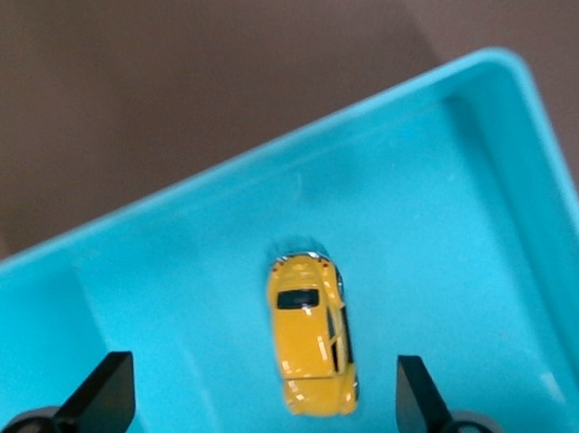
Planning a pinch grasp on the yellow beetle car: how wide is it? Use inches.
1.8in

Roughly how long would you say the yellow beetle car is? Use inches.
4.0in

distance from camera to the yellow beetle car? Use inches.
11.1in

